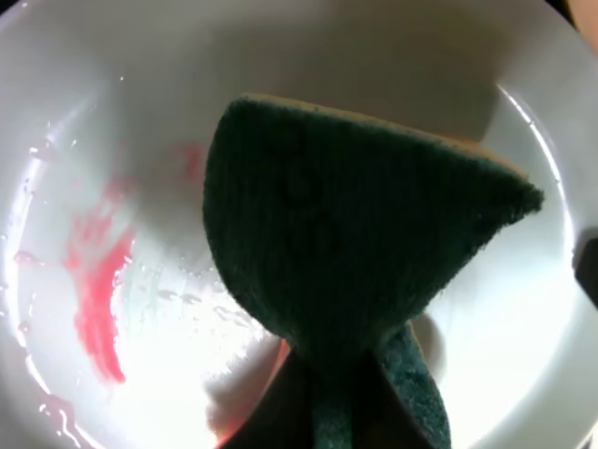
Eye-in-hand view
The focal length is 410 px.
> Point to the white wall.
I can't answer that: there isn't a white wall in the photo.
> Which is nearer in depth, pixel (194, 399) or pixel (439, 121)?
The nearer one is pixel (439, 121).
